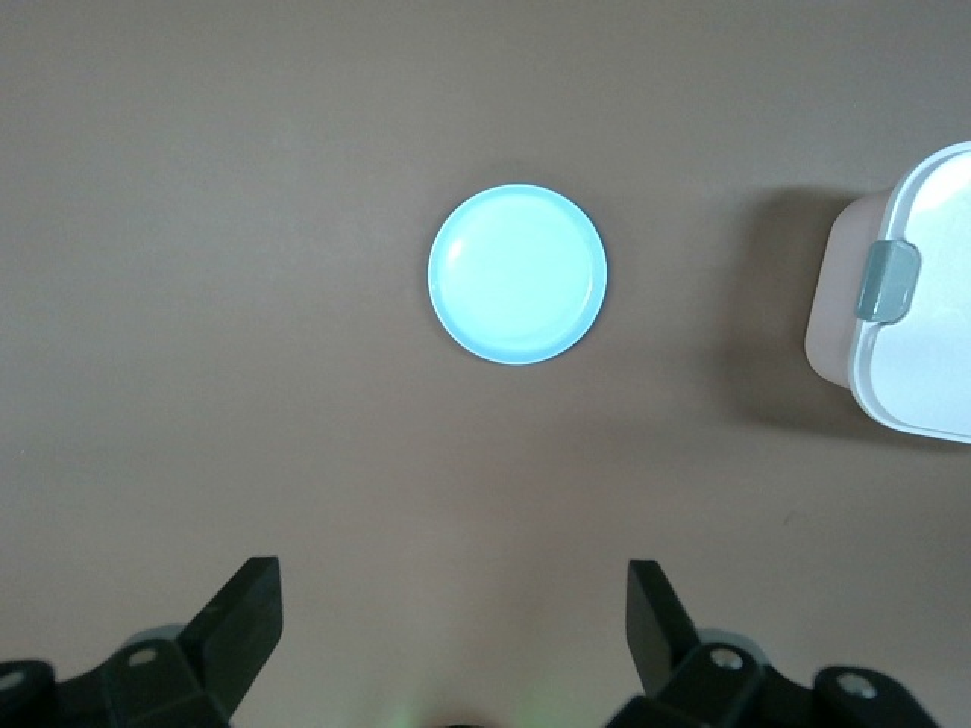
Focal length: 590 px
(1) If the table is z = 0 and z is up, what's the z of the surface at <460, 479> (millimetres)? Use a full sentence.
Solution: Relative to the table, the height of the surface at <460, 479> is 0 mm.
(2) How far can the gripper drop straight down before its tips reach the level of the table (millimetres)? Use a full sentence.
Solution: The fingertips are 487 mm off the table.
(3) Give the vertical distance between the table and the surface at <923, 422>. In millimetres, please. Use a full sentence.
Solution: The surface at <923, 422> is 154 mm above the table.
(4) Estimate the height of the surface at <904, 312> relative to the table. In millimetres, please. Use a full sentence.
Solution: Relative to the table, the height of the surface at <904, 312> is 157 mm.
